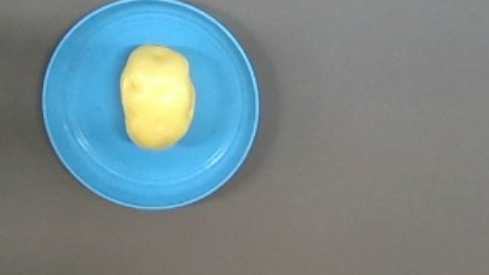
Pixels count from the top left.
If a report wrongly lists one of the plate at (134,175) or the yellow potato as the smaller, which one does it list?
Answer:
the plate
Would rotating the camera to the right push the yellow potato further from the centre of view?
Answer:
yes
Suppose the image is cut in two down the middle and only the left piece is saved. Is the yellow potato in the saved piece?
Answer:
yes
